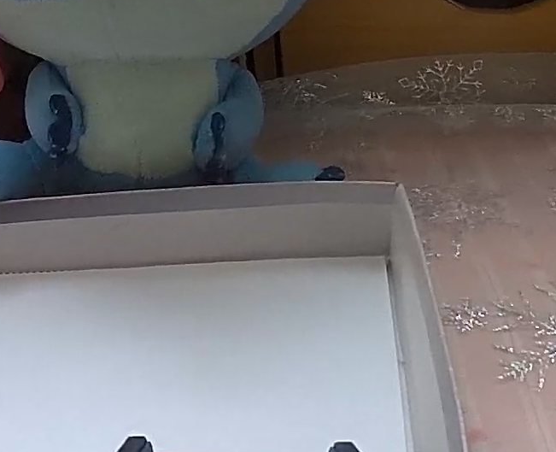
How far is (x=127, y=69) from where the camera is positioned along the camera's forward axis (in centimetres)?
22.9

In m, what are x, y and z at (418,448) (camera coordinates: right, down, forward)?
(0.040, 0.062, 0.169)

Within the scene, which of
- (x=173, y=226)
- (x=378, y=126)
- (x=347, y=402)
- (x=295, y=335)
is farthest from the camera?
(x=378, y=126)

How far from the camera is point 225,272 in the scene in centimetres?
23.8

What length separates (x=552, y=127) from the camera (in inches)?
12.10

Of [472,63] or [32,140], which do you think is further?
[472,63]

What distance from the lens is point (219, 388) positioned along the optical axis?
196 mm

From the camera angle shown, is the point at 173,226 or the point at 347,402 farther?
the point at 173,226

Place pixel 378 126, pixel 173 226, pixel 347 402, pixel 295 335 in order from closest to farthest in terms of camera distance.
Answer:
pixel 347 402 → pixel 295 335 → pixel 173 226 → pixel 378 126

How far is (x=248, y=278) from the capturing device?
23.5 centimetres

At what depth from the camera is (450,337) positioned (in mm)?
209

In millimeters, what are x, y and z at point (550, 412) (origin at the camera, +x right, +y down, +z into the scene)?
(86, 56, 180)

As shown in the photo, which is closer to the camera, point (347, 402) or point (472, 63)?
point (347, 402)

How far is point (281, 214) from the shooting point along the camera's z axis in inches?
9.16

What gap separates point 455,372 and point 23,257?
6.77 inches

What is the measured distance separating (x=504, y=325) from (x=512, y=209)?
2.75 inches

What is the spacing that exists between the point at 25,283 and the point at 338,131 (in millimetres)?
164

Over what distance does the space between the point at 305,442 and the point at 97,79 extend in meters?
0.151

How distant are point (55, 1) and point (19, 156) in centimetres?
6.9

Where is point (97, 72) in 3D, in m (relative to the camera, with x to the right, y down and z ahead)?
(-0.067, -0.059, 0.230)

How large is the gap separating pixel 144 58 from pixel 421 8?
162mm

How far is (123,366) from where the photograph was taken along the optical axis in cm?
20.6

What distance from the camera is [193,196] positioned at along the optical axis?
232mm
